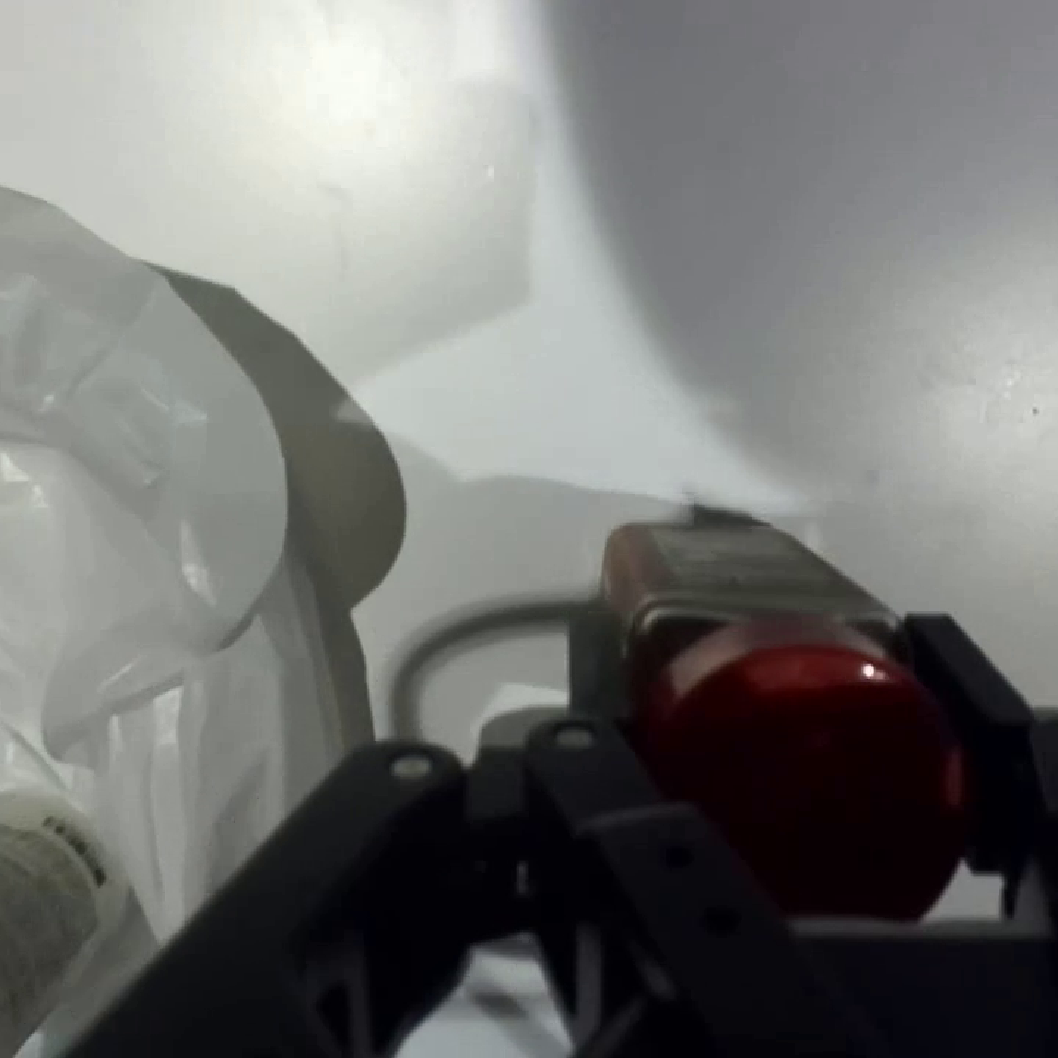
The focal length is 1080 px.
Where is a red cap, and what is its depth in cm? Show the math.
Location: (795, 739)
Opposite edges: (697, 643), (944, 887)
Size in pixels = √((944 - 697)² + (887 - 643)²) = 347 px
True size ≈ 4.4 cm
Distance from the camera = focal length · true size / size in pixels = 1080 · 4.4 / 347 = 13.7 cm
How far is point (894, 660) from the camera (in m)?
0.141
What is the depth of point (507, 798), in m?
0.121
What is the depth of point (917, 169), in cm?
22.5
